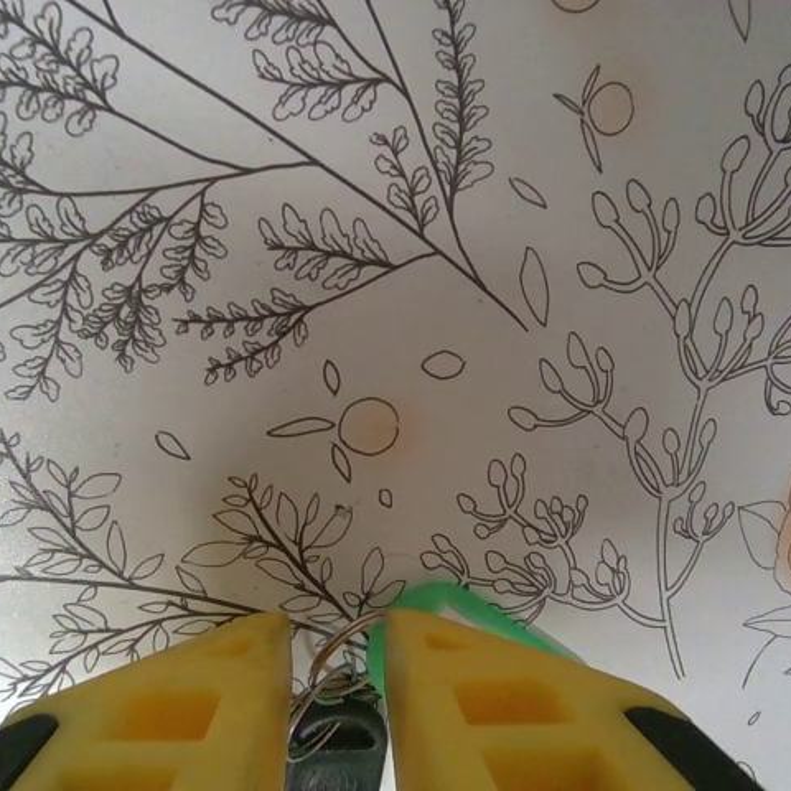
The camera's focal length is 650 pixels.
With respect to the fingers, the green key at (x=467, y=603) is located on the right.
